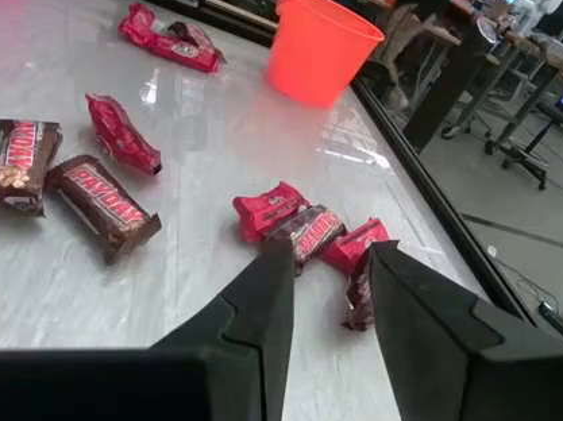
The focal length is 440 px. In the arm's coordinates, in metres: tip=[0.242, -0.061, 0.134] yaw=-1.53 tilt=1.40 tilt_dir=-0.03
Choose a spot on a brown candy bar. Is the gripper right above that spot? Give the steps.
Brown candy bar: pixel (93, 193)
Where the gripper would land: below the picture
Gap right in the picture ~ -0.093 m
Gap up in the picture ~ 0.143 m
Picture right, in the arm's axes = (cos(yaw), sin(yaw)) = (cos(-1.53), sin(-1.53)) = (0.041, -0.999)
Picture up, in the arm's axes = (-sin(yaw), cos(yaw)) = (0.999, 0.041)
Move = gap right * picture right + gap up * picture up = -0.093 * (0.041, -0.999) + 0.143 * (0.999, 0.041) = (0.139, 0.099) m
Target = tip + move = (0.242, -0.061) + (0.139, 0.099) = (0.381, 0.038) m
Length of the move = sqrt(0.139**2 + 0.099**2) = 0.171 m
Lined up (within 0.02 m)? 0.171 >= 0.02, so no
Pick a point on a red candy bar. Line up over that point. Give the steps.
Red candy bar: pixel (261, 209)
Where the gripper would land: below the picture
Gap right in the picture ~ 0.015 m
Gap up in the picture ~ 0.188 m
Picture right, in the arm's axes = (cos(yaw), sin(yaw)) = (cos(-1.53), sin(-1.53)) = (0.041, -0.999)
Picture up, in the arm's axes = (-sin(yaw), cos(yaw)) = (0.999, 0.041)
Move = gap right * picture right + gap up * picture up = 0.015 * (0.041, -0.999) + 0.188 * (0.999, 0.041) = (0.188, -0.007) m
Target = tip + move = (0.242, -0.061) + (0.188, -0.007) = (0.430, -0.068) m
Length of the move = sqrt(0.188**2 + (-0.007)**2) = 0.188 m
Already lined up (within 0.02 m)? 0.188 >= 0.02, so no
